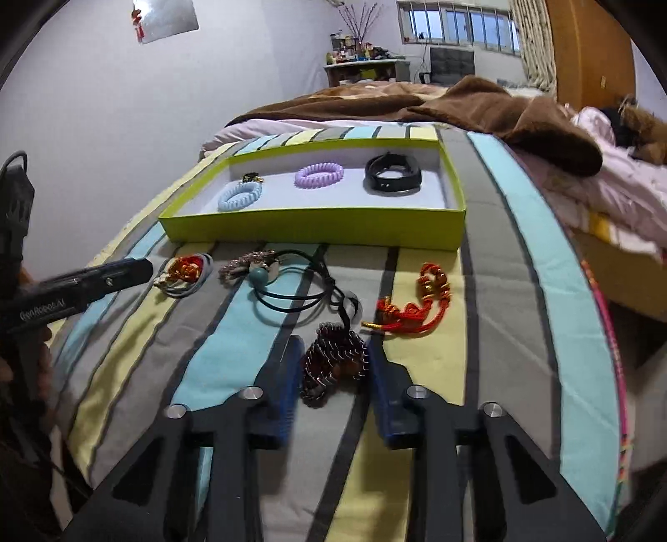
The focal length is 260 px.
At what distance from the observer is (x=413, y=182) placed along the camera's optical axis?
217 mm

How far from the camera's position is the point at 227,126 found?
2.333 feet

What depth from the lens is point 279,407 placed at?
0.074 m

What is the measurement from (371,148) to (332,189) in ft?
0.253

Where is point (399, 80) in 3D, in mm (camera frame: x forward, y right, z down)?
(1778, 632, -1841)

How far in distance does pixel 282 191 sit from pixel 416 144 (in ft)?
0.516

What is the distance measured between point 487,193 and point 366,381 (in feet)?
0.701

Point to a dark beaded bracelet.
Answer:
[334, 363]

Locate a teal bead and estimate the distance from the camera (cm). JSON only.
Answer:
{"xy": [261, 274], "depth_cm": 16.2}

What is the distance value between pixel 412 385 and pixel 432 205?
170 mm

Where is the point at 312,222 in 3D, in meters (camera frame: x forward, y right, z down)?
(0.176, -0.013, -0.041)

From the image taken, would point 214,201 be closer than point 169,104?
Yes

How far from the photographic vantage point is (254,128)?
0.650m

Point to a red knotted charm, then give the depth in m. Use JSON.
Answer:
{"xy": [413, 306], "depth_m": 0.135}

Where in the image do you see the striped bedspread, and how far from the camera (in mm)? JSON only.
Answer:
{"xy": [513, 291], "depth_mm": 132}

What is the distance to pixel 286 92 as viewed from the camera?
5.381 ft

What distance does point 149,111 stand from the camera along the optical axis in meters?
0.869

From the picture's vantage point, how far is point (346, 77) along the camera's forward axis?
202.0 cm

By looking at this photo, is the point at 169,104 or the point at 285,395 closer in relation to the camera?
the point at 285,395

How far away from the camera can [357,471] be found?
0.086 metres

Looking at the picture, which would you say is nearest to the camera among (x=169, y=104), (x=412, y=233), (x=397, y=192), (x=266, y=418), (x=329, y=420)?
(x=266, y=418)
